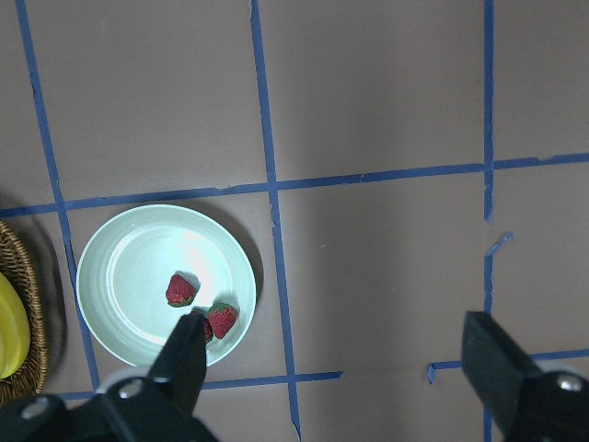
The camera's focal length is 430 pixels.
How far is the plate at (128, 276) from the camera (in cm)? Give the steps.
Real size ≈ 19.8 cm
Edges: (76, 285), (256, 285)
Size in pixels = 256 - 76 = 180 px
Distance from the camera = focal length · real size / size in pixels = 430 · 19.8 / 180 = 47.3 cm
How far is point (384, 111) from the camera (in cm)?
46.0
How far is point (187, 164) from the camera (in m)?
0.471
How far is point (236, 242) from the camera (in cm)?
46.4
